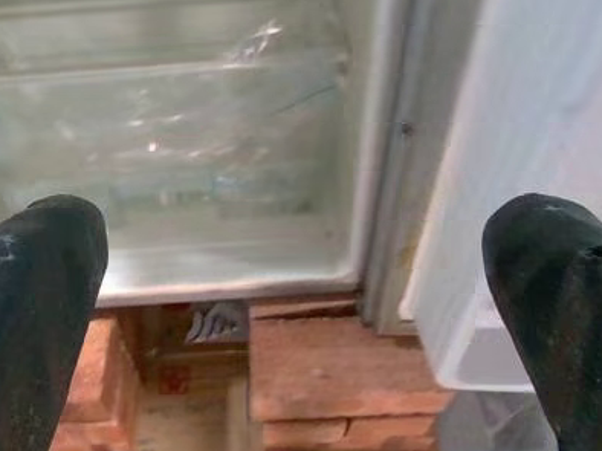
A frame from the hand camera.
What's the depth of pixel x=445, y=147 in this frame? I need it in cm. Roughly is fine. ~43 centimeters.
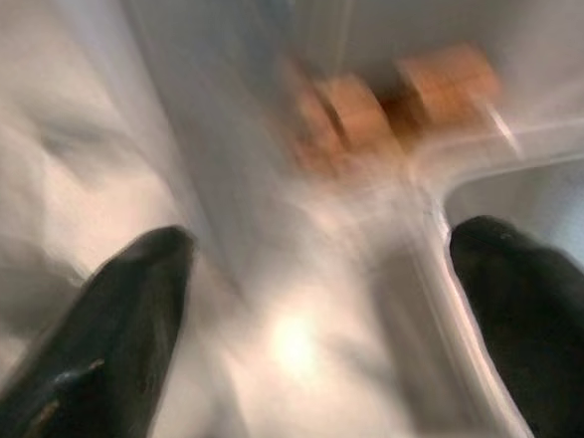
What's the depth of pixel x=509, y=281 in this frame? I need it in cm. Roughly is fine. ~8 centimeters.
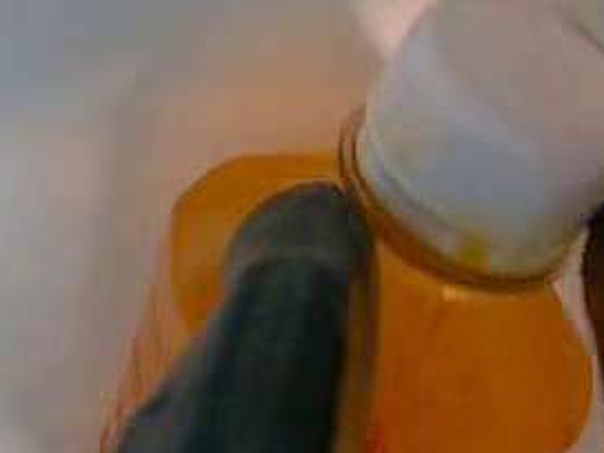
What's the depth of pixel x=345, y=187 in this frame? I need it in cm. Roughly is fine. ~9 centimeters.
